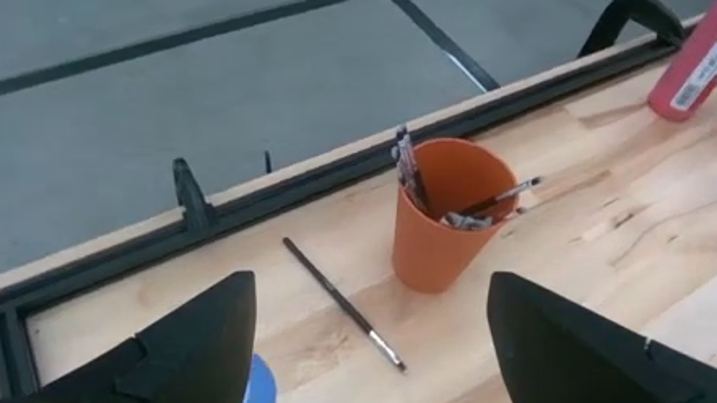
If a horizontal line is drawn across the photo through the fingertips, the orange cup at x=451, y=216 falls above it.
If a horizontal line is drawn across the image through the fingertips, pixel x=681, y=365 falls below it.
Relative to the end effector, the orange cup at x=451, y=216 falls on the right.
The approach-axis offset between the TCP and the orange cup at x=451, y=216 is 19.7 centimeters.
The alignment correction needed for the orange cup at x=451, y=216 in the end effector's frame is 5.9 centimeters right and 6.4 centimeters down.
